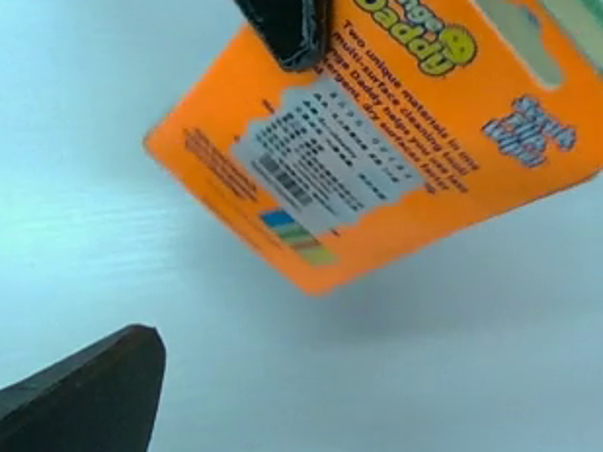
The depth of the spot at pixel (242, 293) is 36.3 centimeters.
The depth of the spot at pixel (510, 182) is 16.2 centimeters.
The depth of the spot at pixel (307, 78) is 17.3 centimeters.
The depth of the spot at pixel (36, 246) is 35.5 centimeters.
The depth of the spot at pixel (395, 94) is 16.2 centimeters.
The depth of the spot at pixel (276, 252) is 22.6 centimeters.
